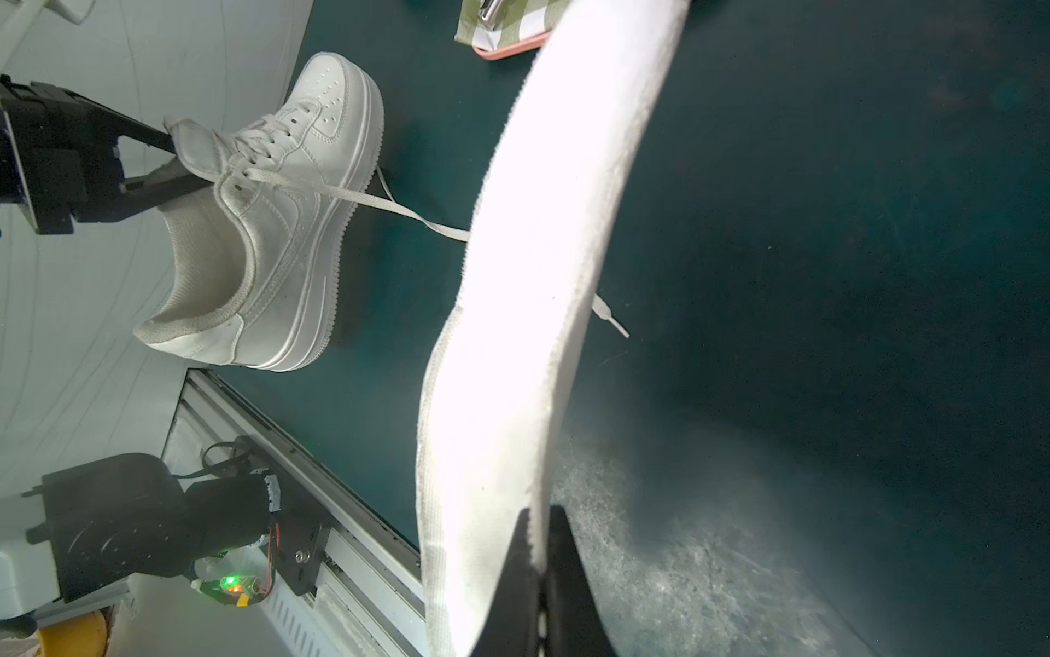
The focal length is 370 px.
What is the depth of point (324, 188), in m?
0.289
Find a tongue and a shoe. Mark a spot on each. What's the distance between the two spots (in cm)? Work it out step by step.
Tongue: at (202, 151), depth ≈ 24.8 cm
Shoe: at (257, 236), depth ≈ 25.7 cm
Difference across the image ≈ 5.9 cm
Depth difference = 25.7 - 24.8 = 0.9 cm
Straight-line distance = sqrt(difference across the image^2 + depth difference^2) = sqrt(5.9^2 + 0.9^2) = 6.0 cm
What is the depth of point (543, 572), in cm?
7.6
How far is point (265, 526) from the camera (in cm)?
35.9
